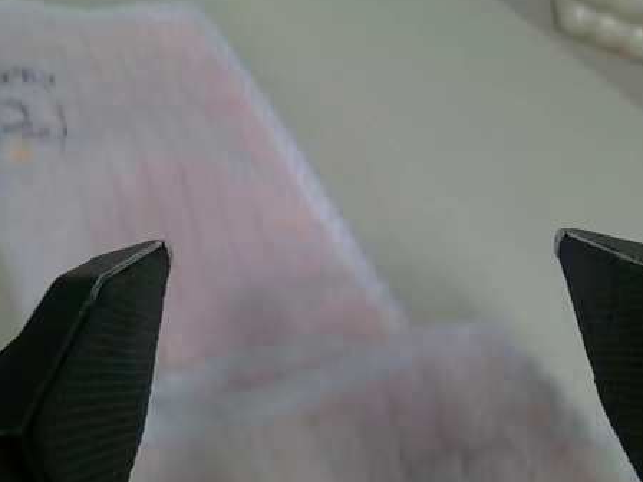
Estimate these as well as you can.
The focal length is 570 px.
Has pixel (145,217) got more than 0.3 m of space between it and the camera? True or false? False
Would you say pixel (52,15) or pixel (17,406) is farther from the camera? Pixel (52,15) is the more distant one.
Which is the closer of the two, pixel (214,250) or pixel (86,294)? Pixel (86,294) sits closer.
